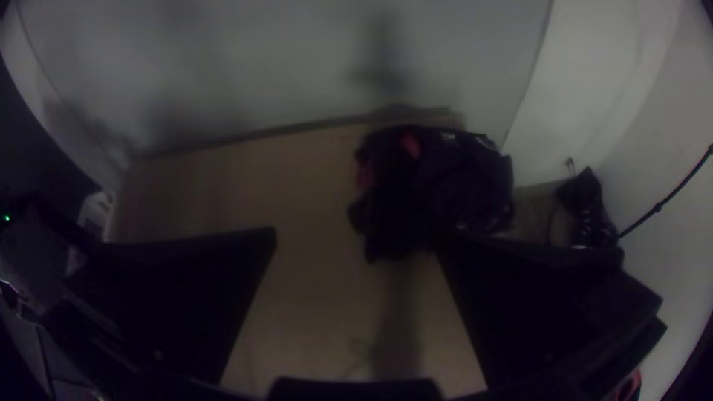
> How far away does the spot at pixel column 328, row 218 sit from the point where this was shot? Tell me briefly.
The spot at pixel column 328, row 218 appears at a camera distance of 20.6 in.
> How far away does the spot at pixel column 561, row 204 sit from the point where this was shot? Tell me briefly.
The spot at pixel column 561, row 204 appears at a camera distance of 50.0 in.
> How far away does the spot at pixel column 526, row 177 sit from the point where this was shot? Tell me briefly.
The spot at pixel column 526, row 177 appears at a camera distance of 46.7 in.
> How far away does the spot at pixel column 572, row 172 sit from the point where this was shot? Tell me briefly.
The spot at pixel column 572, row 172 appears at a camera distance of 44.2 in.
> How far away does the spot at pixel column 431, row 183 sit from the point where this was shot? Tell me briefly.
The spot at pixel column 431, row 183 appears at a camera distance of 16.6 in.
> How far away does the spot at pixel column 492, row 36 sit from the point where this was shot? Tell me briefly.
The spot at pixel column 492, row 36 appears at a camera distance of 21.8 in.
